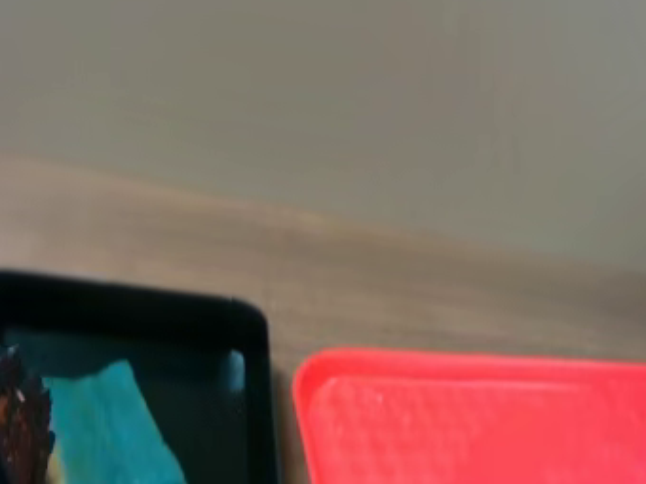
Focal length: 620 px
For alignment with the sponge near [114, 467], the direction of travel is left.
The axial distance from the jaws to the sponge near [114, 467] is 12.3 centimeters.
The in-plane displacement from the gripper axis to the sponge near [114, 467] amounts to 11.0 centimeters to the left and 17.4 centimeters down.
